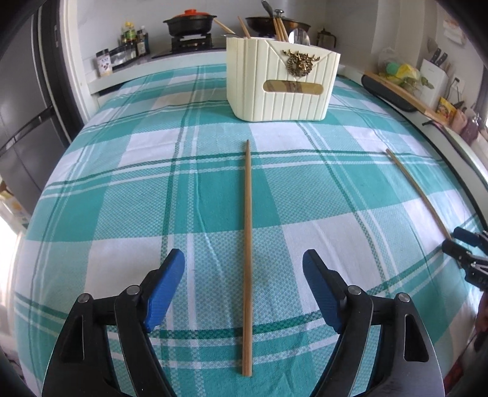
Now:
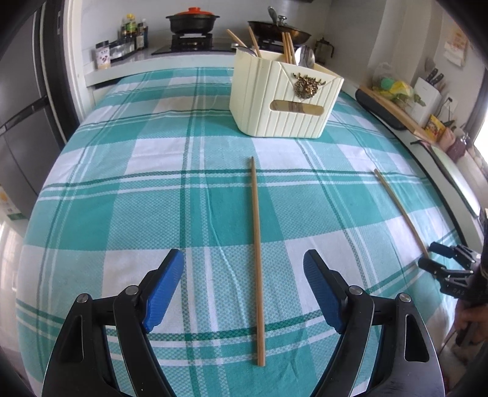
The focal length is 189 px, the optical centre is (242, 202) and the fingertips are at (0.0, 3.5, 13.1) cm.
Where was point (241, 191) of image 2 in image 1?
[234, 174]
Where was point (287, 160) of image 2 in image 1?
[287, 142]
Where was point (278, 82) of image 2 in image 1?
[268, 61]
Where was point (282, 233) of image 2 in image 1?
[279, 217]
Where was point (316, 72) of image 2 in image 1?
[308, 48]
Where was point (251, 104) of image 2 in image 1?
[243, 87]
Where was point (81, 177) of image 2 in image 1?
[79, 174]
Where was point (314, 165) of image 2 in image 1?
[317, 146]
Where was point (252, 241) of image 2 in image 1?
[242, 227]
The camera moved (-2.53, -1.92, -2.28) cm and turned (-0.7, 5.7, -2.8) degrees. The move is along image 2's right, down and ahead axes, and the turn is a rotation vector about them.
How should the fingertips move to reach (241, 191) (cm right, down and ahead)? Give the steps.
Match in image 1: (234, 174)
Lens distortion: small
Without the rotation = (234, 174) rotated by (0.7, -5.7, 2.8) degrees = (216, 171)
Shift in x = 216 − 241 = -25 px
Pixels from centre = 216 − 242 = -26 px
Depth = (focal length × move right − pixels from centre × move ahead) / shift = (189 × (-2.53) − (-26) × (-2.28)) / (-25) = (-478.17 − 59.28) / (-25) = -537.45 / (-25) = 21.5 cm
Right of the camera = (x − centre x) × depth / focal length = (241 − 242) × 21.5 / 189 = -0.1 cm
Down from the camera = (y − centre y) × depth / focal length = (191 − 202) × 21.5 / 189 = -1.3 cm
Offset = (right, down, depth) − fingertips = (-0.1, -1.3, 21.5) − (0.0, 3.5, 13.1) = (-0.1, -4.8, 8.4) cm
Between the fingers? no
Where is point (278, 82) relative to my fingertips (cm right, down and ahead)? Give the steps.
Match in image 1: (268, 61)
Lens distortion: large, but it mostly cancels out here
Without the rotation = (268, 61) rotated by (0.7, -5.7, 2.8) degrees = (256, 60)
Shift in x = 256 − 278 = -22 px
Pixels from centre = 256 − 242 = 14 px
Depth = (focal length × move right − pixels from centre × move ahead) / shift = (189 × (-2.53) − 14 × (-2.28)) / (-22) = (-478.17 − (-31.92)) / (-22) = -446.25 / (-22) = 20.3 cm
Right of the camera ≈ 4.7 cm
Down from the camera ≈ -15.3 cm
Offset = (right, down, depth) − fingertips = (4.7, -15.3, 20.3) − (0.0, 3.5, 13.1) = (4.7, -18.8, 7.2) cm
Between the fingers? no
